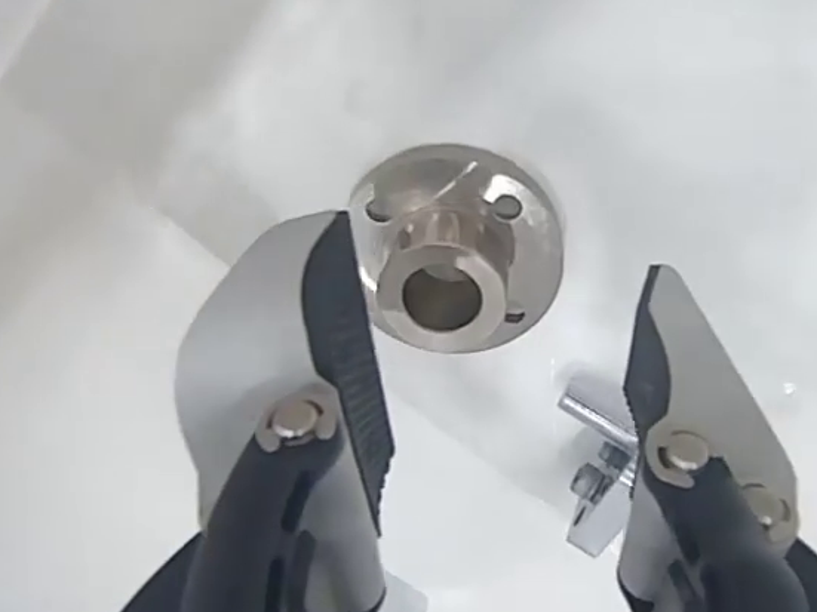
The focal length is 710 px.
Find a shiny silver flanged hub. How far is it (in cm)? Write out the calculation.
Location: (458, 237)
Endpoints: (440, 145), (481, 349)
Size in the image = √((481 - 440)² + (349 - 145)²) = 208 px
Real size ≈ 4.9 cm
Distance = focal length · real size / size in the image = 710 · 4.9 / 208 = 16.7 cm
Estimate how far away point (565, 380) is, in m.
0.20
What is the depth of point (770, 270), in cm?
17.8
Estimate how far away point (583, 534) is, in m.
0.21
